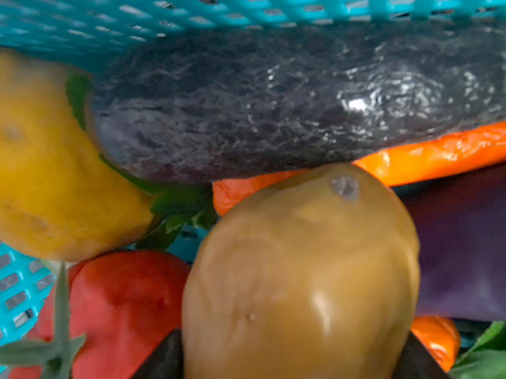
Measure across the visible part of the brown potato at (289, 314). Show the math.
Physical size ≈ 5.8 cm
Edges: (182, 314), (413, 314)
Apparent size = 413 − 182 = 231 px
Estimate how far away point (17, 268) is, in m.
0.17
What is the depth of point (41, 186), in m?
0.11
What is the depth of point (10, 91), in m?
0.10
